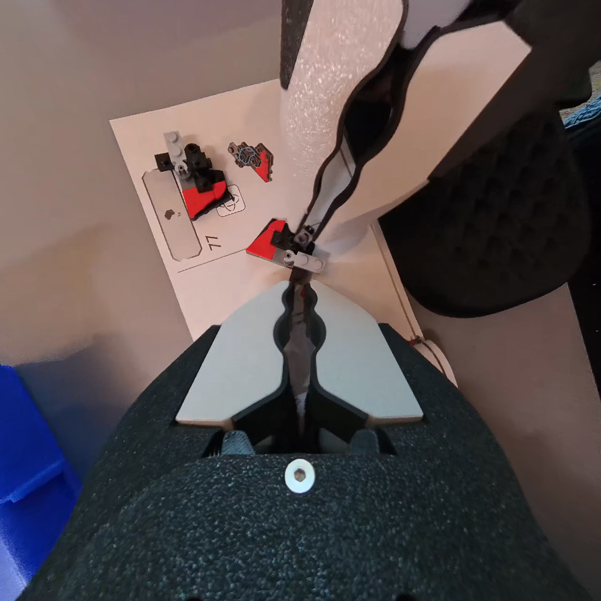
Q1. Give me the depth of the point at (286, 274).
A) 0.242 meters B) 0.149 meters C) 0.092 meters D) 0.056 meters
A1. B) 0.149 meters

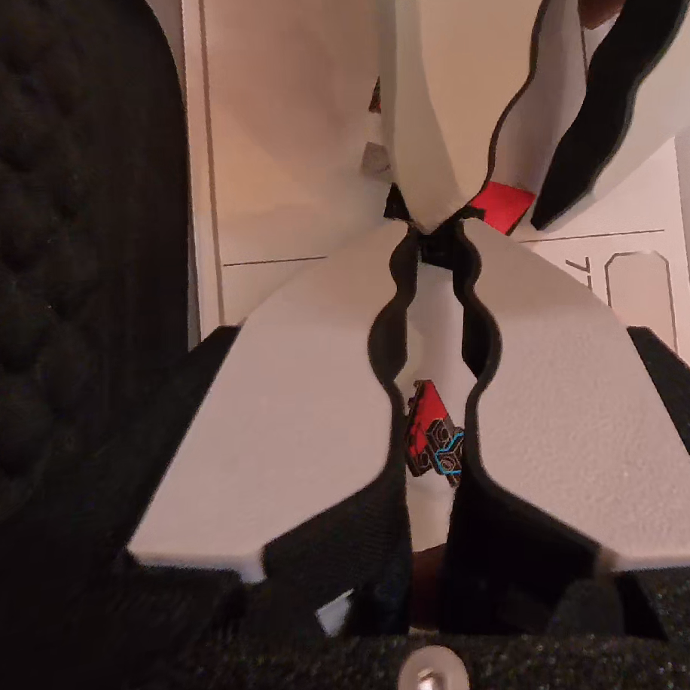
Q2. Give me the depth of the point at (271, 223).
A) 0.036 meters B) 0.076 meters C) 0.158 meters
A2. C) 0.158 meters

